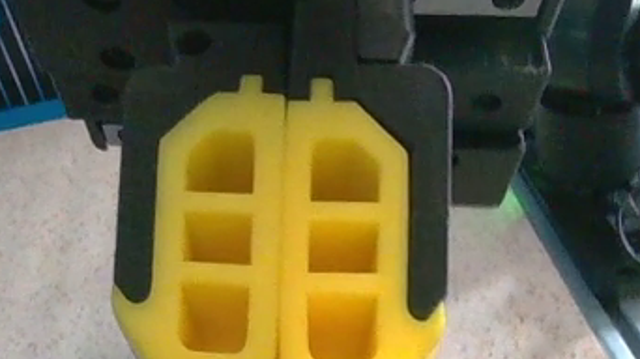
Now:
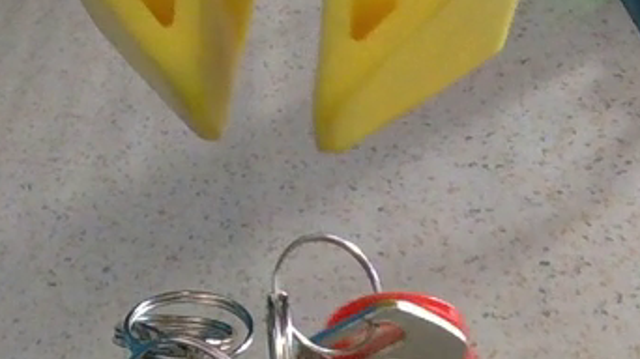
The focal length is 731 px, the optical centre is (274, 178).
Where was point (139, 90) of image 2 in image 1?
[75, 278]
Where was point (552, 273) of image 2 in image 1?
out of view
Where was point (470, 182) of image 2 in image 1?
out of view
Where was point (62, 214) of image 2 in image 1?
out of view
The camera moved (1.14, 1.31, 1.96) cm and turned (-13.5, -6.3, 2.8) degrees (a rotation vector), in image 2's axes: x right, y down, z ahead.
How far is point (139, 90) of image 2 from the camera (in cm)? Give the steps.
Same point in image 1: (75, 278)
Lens distortion: small
With the camera's turn undone = (75, 278) rotated by (13.5, 6.3, -2.8) degrees = (161, 112)
Disparity in x = 161 − 139 = 22 px
Pixels from centre = 161 − 274 = -113 px
Depth = (focal length × move right − pixels from centre × move ahead) ÷ disparity = (731 × 1.14 − (-113) × 1.96) ÷ 22 = (833.34 − (-221.48)) ÷ 22 = 1054.82 ÷ 22 = 47.9 cm
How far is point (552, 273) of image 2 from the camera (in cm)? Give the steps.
Same point in image 1: out of view, so can't triangulate
Estimated depth ≈ 29.6 cm
